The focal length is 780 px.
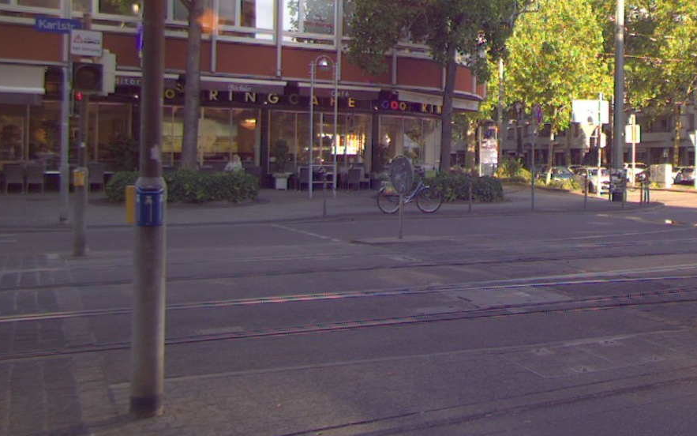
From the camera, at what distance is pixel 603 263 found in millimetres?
10000

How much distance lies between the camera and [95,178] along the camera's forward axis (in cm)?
2784

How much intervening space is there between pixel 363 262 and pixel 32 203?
15.2 m

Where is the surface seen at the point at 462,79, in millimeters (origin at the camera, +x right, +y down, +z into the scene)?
(4890, -5703, 32843)

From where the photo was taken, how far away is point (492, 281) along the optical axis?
8717mm

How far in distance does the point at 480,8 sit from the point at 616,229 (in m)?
11.3

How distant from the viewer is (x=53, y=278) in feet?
31.5

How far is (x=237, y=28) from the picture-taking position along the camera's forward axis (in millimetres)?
28623

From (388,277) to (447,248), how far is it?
316 centimetres

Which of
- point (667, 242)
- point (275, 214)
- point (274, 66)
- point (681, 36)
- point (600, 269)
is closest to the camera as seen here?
point (600, 269)

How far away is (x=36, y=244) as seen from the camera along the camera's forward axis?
14.4m

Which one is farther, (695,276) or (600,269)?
(600,269)

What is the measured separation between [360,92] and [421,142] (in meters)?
6.53

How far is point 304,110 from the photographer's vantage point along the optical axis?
104 ft

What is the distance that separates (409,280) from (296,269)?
1731 millimetres

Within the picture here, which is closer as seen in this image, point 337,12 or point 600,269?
point 600,269

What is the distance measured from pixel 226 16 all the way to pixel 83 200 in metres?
8.46

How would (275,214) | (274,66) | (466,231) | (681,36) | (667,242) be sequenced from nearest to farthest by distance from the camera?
(667,242)
(466,231)
(275,214)
(274,66)
(681,36)

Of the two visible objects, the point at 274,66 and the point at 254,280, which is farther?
the point at 274,66

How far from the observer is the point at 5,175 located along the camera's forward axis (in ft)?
88.4

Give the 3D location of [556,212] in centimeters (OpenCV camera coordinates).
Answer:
(563, -9, 2061)

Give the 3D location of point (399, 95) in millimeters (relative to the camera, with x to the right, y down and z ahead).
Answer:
(2063, -4684, 31171)

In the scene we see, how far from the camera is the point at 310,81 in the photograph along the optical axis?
97.0 ft
